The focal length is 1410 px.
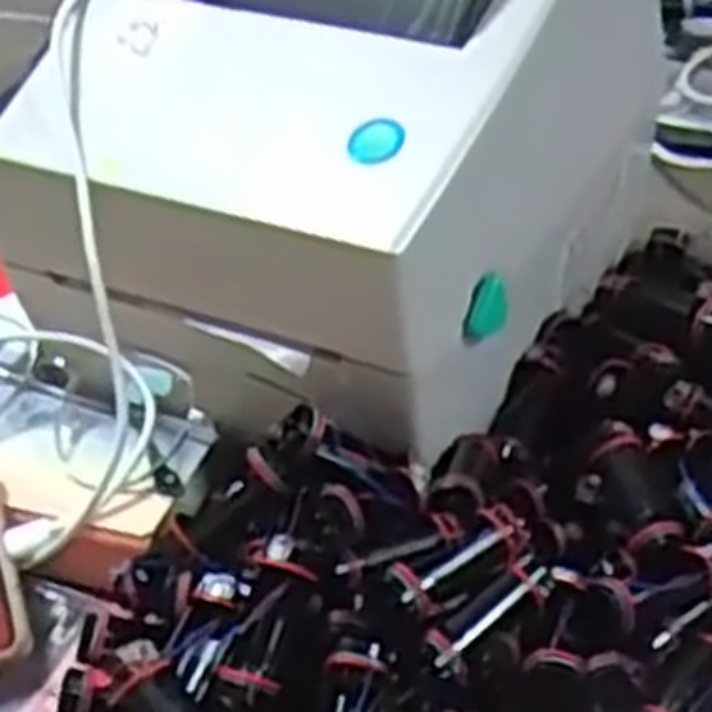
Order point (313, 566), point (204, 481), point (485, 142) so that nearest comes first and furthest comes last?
point (313, 566) < point (485, 142) < point (204, 481)

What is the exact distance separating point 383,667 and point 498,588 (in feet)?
0.134

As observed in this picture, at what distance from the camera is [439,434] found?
468mm

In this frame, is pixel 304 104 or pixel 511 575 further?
pixel 304 104

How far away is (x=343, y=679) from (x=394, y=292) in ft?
0.375

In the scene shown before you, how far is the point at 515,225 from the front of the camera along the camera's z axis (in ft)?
1.543

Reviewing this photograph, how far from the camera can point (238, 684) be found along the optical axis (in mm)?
396

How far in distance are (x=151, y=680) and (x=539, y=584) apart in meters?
0.116

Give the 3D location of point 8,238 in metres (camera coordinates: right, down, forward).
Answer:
(-0.119, -0.040, 0.493)

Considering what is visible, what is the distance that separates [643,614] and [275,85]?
8.18 inches

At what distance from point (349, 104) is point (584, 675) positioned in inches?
7.62

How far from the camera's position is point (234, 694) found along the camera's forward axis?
0.400 meters

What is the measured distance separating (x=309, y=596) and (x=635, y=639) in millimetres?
98

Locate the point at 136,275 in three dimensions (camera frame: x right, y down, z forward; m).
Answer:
(-0.070, -0.025, 0.458)

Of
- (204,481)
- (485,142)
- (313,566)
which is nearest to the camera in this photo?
(313,566)

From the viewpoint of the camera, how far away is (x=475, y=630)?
0.395 meters

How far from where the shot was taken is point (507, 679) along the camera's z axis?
0.398 meters

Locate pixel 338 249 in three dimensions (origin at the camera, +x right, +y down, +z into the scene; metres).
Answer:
(-0.005, -0.031, 0.427)

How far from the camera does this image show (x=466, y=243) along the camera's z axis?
445 mm

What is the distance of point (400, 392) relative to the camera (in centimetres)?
43.9

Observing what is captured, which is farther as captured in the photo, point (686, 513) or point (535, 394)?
point (535, 394)

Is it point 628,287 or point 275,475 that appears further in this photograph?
point 628,287

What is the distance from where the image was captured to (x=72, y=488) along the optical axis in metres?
0.492
